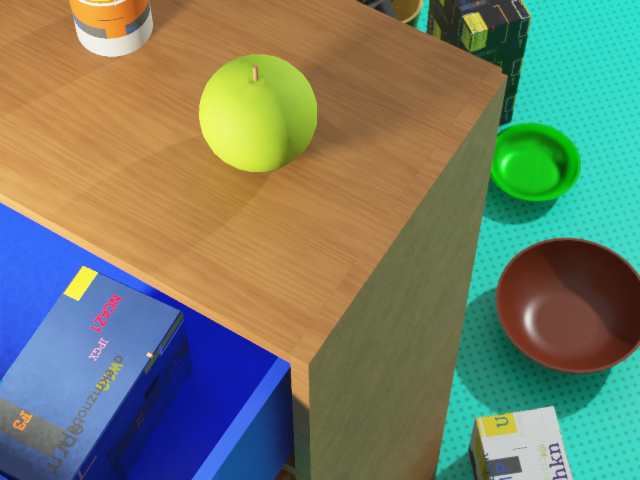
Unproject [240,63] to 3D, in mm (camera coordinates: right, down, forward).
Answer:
(-40, -88, 690)

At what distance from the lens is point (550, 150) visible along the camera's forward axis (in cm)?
142.9

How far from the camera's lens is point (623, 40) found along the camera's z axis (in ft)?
4.973

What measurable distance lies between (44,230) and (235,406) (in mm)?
173

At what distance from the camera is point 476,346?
1.317 metres

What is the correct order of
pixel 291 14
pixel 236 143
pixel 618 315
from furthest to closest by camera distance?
pixel 618 315 > pixel 291 14 > pixel 236 143

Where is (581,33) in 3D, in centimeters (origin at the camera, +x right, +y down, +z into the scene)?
(28.8, -22.7, 152.1)

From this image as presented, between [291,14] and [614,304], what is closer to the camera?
[291,14]

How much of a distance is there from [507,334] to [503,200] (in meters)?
0.182

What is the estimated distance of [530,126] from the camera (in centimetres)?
142.6

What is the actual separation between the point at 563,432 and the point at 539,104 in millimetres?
378

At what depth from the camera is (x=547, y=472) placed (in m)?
1.171

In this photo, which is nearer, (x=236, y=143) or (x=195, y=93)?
(x=236, y=143)

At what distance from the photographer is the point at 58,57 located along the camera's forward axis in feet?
2.491

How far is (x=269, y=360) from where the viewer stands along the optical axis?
81.7cm

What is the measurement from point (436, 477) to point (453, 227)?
49.3cm

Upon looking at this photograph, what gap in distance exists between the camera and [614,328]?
4.324 ft

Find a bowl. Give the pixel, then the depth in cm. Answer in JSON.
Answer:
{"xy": [534, 162], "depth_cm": 142.5}
